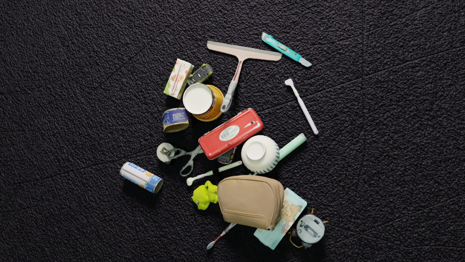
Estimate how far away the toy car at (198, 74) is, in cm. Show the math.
Edge pixels: (189, 85), (210, 66)
Actual span ≈ 9.4 cm
Span in the image = √((210 - 189)² + (85 - 66)²) = 28 px
Focal length ≈ 330 px
Distance = focal length × actual span / span in the image = 330 × 9.4 / 28 = 110.8 cm
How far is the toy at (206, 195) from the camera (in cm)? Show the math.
Edge pixels: (193, 202), (217, 186)
Actual span ≈ 8.8 cm
Span in the image = √((217 - 193)² + (202 - 186)²) = 29 px
Distance = focal length × actual span / span in the image = 330 × 8.8 / 29 = 100.1 cm
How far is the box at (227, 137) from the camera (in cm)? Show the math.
Edge pixels: (203, 151), (259, 116)
Actual span ≈ 20.2 cm
Span in the image = √((259 - 203)² + (151 - 116)²) = 66 px
Distance = focal length × actual span / span in the image = 330 × 20.2 / 66 = 101.0 cm
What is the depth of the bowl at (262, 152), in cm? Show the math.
Edge pixels: (260, 134), (260, 174)
Actual span ≈ 11.7 cm
Span in the image = 174 - 134 = 40 px
Distance = focal length × actual span / span in the image = 330 × 11.7 / 40 = 96.5 cm
